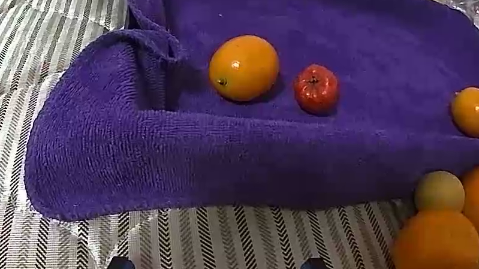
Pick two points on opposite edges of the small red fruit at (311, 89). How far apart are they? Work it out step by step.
Physical size ≈ 2.3 cm
Edges: (293, 89), (339, 89)
Size in the image = 339 - 293 = 46 px
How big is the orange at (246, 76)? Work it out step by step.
Physical size ≈ 3.1 cm
Edges: (232, 38), (255, 98)
Size in the image = sqrt((255 - 232)^2 + (98 - 38)^2) = 64 px
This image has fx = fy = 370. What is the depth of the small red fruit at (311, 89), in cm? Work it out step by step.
Depth = focal length * physical size / size in the image = 370 * 2.3 / 46 = 18.5 cm
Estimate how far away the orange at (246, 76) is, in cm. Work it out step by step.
Depth = focal length * physical size / size in the image = 370 * 3.1 / 64 = 17.9 cm
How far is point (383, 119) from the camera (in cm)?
20.0
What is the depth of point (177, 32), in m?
0.216
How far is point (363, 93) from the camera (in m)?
0.214
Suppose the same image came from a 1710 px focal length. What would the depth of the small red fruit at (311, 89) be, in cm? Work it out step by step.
Depth = focal length * physical size / size in the image = 1710 * 2.3 / 46 = 85.5 cm
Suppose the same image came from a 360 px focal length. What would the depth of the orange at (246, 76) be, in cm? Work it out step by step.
Depth = focal length * physical size / size in the image = 360 * 3.1 / 64 = 17.4 cm
